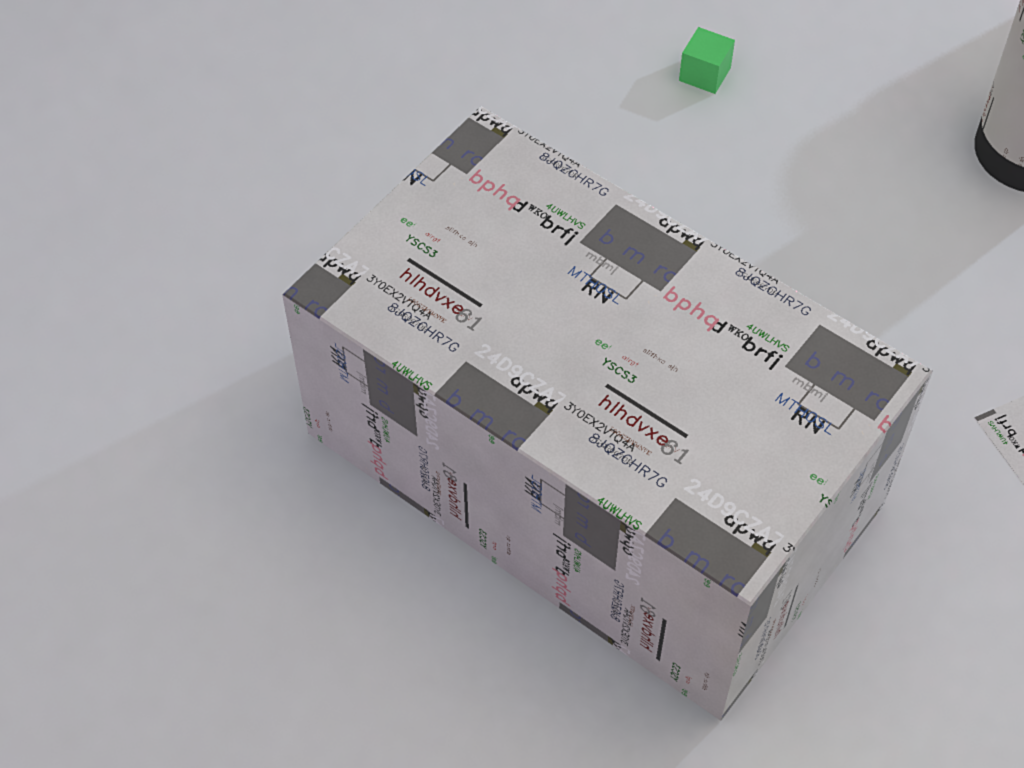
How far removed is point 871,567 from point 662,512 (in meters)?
0.129

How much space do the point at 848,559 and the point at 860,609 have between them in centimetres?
2.1

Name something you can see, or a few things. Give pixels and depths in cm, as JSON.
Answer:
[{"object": "box", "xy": [602, 402], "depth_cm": 57.2}]

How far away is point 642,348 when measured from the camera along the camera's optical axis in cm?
58.4

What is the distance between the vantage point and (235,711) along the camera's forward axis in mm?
612

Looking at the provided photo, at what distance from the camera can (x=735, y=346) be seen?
585mm

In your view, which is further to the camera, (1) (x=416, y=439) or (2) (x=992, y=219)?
(2) (x=992, y=219)

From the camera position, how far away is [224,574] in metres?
0.641

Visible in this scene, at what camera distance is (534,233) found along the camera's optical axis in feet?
2.005

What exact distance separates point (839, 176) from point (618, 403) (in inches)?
8.86

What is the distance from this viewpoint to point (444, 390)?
57.5 centimetres

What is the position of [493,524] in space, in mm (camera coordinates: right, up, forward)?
(-7, -50, 618)

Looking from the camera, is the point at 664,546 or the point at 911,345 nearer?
the point at 664,546

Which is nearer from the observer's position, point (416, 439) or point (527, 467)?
point (527, 467)

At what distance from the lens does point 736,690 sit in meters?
0.600

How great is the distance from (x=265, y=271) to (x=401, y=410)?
5.71 inches

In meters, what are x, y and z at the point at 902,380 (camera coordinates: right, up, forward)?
(0.130, 0.001, 0.577)

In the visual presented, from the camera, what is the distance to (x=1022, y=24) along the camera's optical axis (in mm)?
685
